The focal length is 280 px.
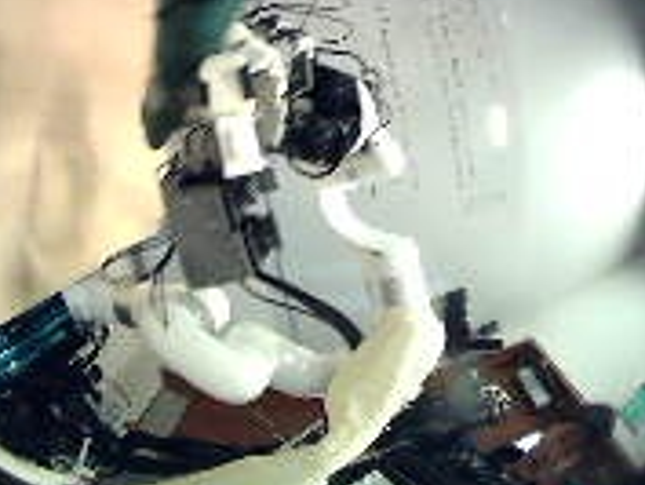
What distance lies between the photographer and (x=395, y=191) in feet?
3.862

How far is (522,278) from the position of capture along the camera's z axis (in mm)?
1430

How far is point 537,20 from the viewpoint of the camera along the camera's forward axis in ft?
2.733

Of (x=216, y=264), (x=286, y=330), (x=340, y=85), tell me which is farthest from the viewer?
(x=286, y=330)

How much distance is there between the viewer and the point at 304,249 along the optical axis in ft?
4.508

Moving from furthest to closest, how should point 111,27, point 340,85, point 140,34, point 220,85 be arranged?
point 140,34 → point 111,27 → point 340,85 → point 220,85

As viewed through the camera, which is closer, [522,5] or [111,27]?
[111,27]

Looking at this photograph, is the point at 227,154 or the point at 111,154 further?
the point at 111,154

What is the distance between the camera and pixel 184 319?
1.355 feet

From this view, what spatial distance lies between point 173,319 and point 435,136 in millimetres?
1097

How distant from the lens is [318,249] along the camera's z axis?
137.1 cm

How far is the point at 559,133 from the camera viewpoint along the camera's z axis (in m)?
1.084

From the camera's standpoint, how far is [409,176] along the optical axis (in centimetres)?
114.8

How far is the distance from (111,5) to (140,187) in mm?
475

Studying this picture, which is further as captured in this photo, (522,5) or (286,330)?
(286,330)

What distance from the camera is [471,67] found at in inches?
36.91

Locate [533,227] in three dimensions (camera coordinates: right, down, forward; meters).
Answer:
(1.067, 0.047, 1.292)

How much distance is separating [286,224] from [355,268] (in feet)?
1.268

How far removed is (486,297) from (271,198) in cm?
121.5

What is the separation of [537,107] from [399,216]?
847mm

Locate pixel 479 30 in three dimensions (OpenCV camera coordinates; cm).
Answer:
(72.9, -81.7, 86.4)

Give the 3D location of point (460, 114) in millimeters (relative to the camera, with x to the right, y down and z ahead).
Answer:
(603, -479, 1029)

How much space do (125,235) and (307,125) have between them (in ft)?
1.947
